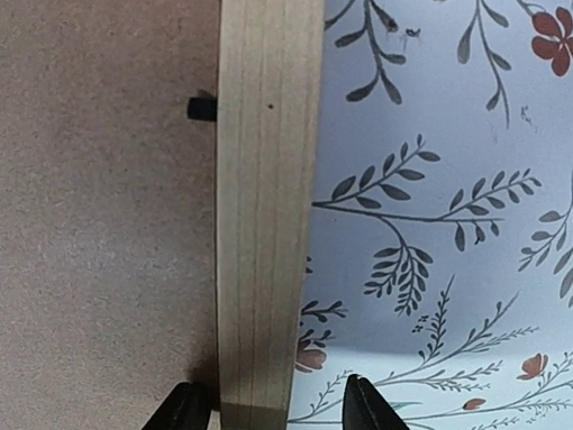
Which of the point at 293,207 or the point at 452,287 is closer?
the point at 293,207

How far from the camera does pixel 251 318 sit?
0.273 feet

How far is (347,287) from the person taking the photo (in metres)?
0.104

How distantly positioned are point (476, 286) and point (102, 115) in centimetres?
11.0

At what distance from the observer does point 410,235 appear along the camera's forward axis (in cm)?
9.7

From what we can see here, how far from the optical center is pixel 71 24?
0.076 m

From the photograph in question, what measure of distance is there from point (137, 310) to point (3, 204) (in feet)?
0.167

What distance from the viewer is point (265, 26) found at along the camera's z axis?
2.50 inches

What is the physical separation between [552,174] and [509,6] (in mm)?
46

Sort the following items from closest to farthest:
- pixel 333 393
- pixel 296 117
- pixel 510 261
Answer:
pixel 296 117 → pixel 510 261 → pixel 333 393

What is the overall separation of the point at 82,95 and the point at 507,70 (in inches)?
4.15

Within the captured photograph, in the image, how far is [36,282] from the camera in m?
0.098

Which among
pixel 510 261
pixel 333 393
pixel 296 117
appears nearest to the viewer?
pixel 296 117

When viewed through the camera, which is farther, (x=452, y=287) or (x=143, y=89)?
(x=452, y=287)

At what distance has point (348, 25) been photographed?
0.081m

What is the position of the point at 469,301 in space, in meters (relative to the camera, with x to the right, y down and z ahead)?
(0.053, 0.025, 0.102)

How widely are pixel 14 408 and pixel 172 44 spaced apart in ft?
0.512

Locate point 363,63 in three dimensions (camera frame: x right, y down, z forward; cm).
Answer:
(1.8, -3.5, 8.4)

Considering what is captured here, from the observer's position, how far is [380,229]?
0.318 feet

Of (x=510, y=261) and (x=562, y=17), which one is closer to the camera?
(x=562, y=17)

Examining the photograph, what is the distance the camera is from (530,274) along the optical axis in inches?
3.83

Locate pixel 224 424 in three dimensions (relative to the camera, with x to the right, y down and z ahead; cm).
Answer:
(-1.7, 6.1, 9.9)

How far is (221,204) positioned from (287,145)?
0.68 inches
